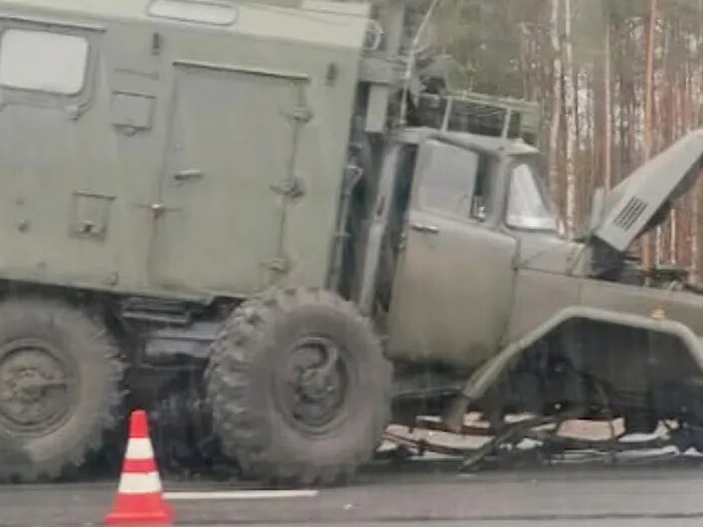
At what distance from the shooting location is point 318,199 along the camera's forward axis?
419 inches

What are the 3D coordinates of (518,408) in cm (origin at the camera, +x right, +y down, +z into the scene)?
(98, 85, 1111)

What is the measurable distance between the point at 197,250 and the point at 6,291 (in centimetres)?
114

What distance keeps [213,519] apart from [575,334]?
2581 mm

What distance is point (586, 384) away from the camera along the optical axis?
10.9 m

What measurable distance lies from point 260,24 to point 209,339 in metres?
1.79

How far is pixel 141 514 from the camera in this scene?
9.05 metres

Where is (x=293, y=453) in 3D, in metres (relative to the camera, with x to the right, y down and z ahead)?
(-0.31, 1.03, 10.38)

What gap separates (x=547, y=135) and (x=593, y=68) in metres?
1.64

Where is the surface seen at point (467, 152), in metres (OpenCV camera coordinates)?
(0.65, -0.63, 10.70)

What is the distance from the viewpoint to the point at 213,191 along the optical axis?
10.7m

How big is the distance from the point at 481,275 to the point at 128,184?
6.67 feet

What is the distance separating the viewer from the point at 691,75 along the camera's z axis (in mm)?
8410

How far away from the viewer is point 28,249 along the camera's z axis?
10707 mm

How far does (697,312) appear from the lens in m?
10.6

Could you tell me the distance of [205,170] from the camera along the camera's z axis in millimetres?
10628

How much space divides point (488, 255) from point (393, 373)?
0.87 metres

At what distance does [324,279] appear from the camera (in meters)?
10.7
